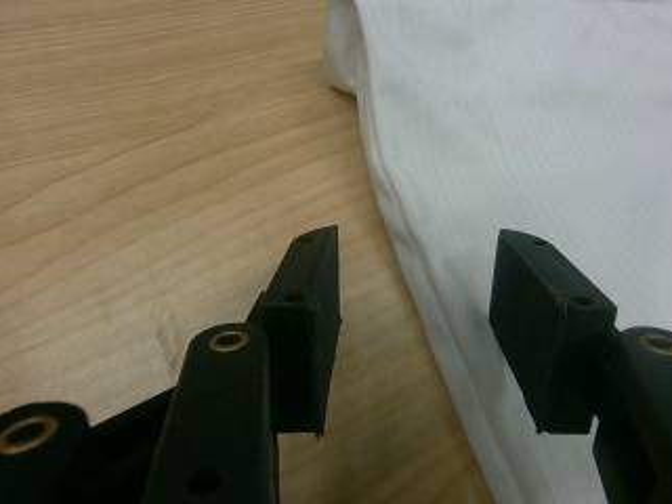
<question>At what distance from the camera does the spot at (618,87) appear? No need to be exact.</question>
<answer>It's 155 millimeters away.</answer>
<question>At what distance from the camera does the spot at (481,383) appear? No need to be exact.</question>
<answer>It's 94 millimeters away.</answer>
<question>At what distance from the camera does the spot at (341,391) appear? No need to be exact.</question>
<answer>It's 105 millimeters away.</answer>
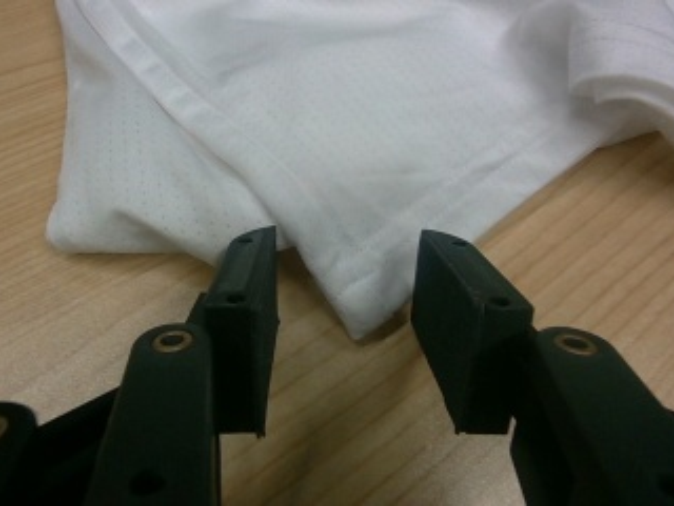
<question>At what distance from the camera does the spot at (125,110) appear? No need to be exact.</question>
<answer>It's 112 millimeters away.</answer>
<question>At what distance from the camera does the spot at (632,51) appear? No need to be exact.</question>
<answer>It's 116 millimeters away.</answer>
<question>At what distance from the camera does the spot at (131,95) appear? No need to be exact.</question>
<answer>It's 115 millimeters away.</answer>
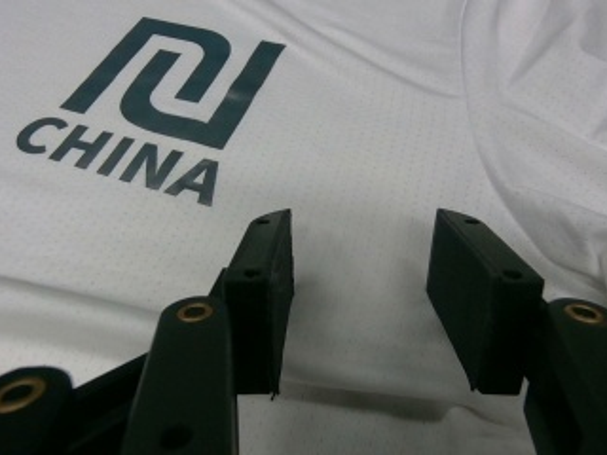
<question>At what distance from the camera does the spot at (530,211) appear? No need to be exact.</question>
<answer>It's 115 millimeters away.</answer>
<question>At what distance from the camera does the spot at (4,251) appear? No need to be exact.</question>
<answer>It's 123 millimeters away.</answer>
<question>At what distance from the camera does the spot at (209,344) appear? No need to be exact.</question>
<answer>It's 61 millimeters away.</answer>
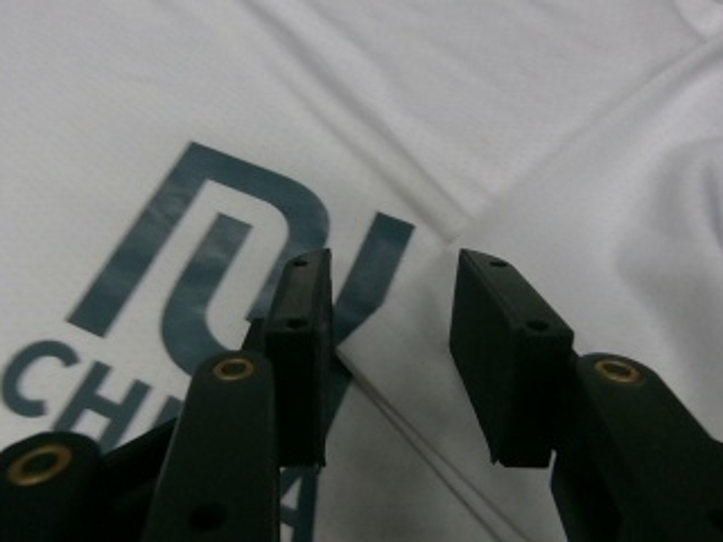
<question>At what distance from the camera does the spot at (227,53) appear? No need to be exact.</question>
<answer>It's 147 millimeters away.</answer>
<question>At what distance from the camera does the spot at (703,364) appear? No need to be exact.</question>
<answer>It's 99 millimeters away.</answer>
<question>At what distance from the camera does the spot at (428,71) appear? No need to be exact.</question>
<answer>It's 147 millimeters away.</answer>
